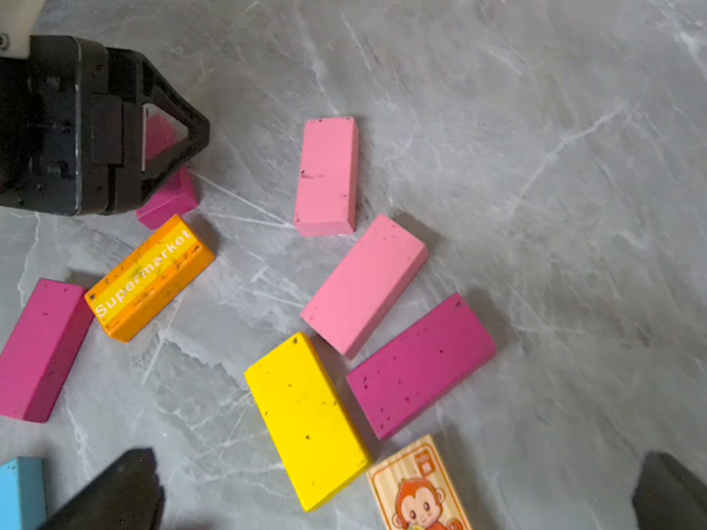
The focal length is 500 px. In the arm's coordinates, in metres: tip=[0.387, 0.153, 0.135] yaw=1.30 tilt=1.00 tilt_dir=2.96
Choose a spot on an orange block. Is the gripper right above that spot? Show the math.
Orange block: at (150, 278)
Going straight down, the gripper lands at: (440, 496)
Gap right in the picture ~ -0.142 m
Gap up in the picture ~ 0.088 m
Picture right, in the arm's axes = (cos(yaw), sin(yaw)) = (cos(1.30), sin(1.30)) = (0.267, 0.964)
Picture up, in the arm's axes = (-sin(yaw), cos(yaw)) = (-0.964, 0.267)
Move = gap right * picture right + gap up * picture up = -0.142 * (0.267, 0.964) + 0.088 * (-0.964, 0.267) = (-0.123, -0.113) m
Target = tip + move = (0.387, 0.153) + (-0.123, -0.113) = (0.264, 0.040) m
Distance to move = sqrt((-0.123)**2 + (-0.113)**2) = 0.167 m
Lined up (within 0.02 m)? 0.167 >= 0.02, so no
